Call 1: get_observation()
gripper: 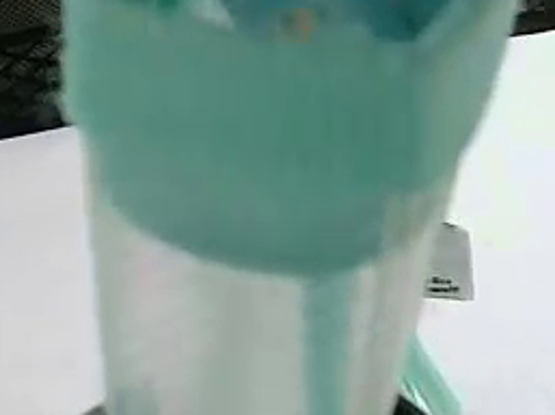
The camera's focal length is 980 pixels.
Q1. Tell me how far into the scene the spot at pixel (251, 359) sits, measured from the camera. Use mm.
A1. 105 mm

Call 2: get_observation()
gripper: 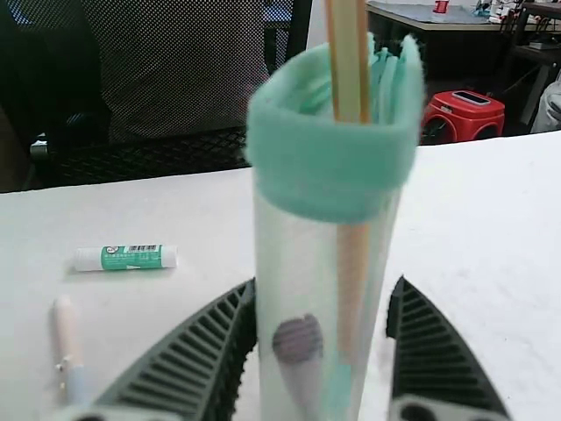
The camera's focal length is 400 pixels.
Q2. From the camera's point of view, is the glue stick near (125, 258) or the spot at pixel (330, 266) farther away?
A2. the glue stick near (125, 258)

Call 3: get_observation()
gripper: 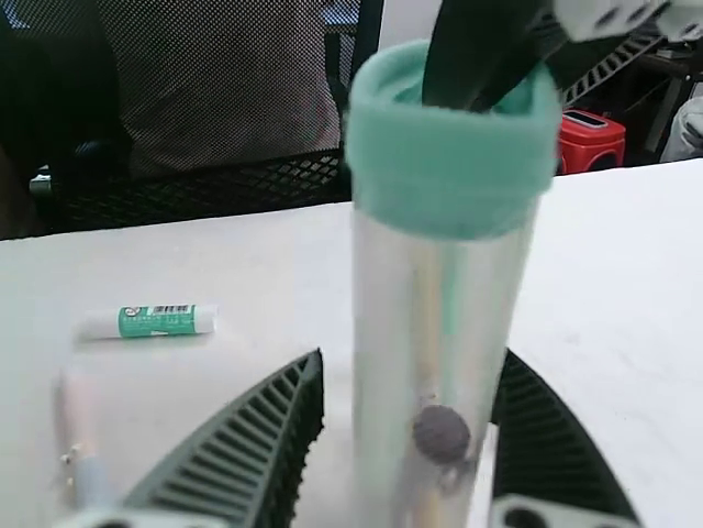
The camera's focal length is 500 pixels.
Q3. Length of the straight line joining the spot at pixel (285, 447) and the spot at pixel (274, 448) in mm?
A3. 2 mm

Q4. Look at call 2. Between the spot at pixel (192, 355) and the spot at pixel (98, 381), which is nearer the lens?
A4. the spot at pixel (192, 355)

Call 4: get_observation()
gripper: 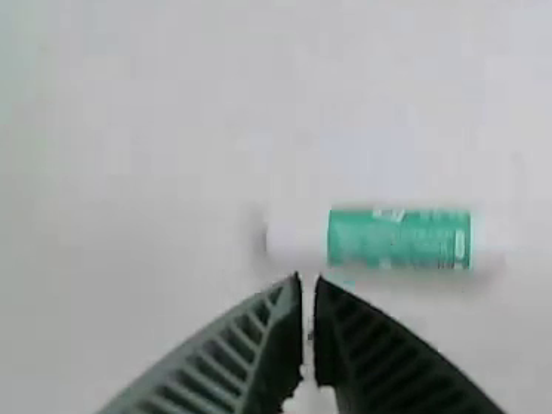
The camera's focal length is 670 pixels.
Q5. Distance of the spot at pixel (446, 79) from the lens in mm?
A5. 254 mm

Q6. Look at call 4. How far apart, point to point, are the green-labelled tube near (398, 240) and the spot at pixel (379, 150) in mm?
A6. 42 mm

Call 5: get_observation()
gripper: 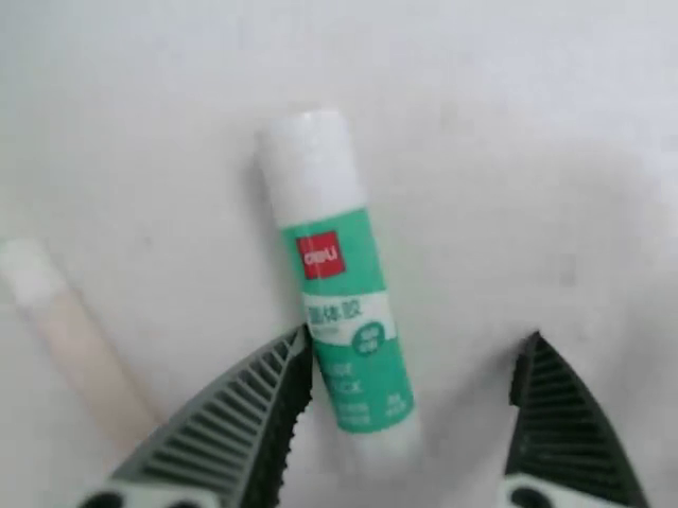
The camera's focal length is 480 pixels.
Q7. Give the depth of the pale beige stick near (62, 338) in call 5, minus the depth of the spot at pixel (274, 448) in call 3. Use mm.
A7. 46 mm

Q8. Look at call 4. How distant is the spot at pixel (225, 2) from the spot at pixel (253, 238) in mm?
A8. 102 mm

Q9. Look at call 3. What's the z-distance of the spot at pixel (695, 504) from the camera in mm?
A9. 233 mm

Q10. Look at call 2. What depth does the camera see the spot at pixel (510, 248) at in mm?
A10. 412 mm

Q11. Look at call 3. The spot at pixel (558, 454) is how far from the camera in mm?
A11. 97 mm

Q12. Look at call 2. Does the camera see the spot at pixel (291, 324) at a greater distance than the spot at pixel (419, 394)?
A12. yes

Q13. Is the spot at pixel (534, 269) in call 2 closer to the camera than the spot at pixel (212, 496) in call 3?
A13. no

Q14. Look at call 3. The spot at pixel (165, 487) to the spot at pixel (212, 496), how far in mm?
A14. 8 mm

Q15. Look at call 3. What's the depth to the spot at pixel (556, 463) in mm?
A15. 95 mm

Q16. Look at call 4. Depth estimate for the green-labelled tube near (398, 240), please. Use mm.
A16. 229 mm

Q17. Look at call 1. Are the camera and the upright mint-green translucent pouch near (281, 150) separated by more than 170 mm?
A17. no

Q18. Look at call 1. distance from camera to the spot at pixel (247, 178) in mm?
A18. 96 mm

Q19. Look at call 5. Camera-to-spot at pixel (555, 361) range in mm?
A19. 111 mm

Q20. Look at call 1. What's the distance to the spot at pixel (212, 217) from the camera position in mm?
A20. 99 mm

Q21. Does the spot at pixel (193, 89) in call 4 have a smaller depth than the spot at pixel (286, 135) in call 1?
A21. no

